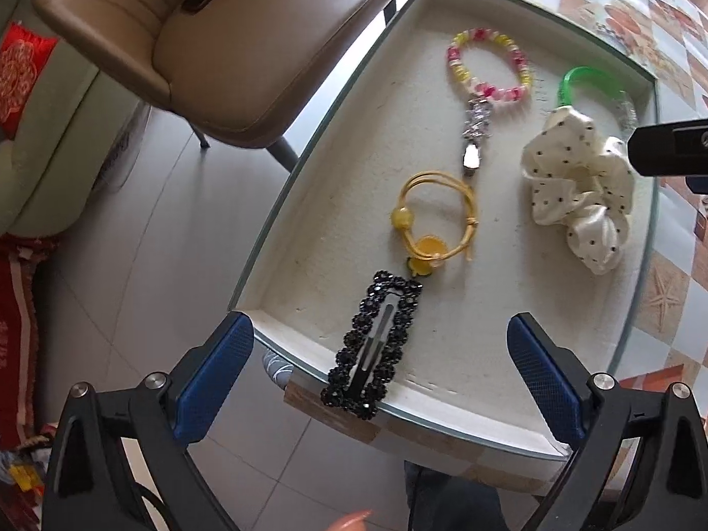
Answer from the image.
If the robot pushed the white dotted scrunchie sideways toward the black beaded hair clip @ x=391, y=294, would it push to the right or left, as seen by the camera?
left
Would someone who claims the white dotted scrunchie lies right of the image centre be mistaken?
no
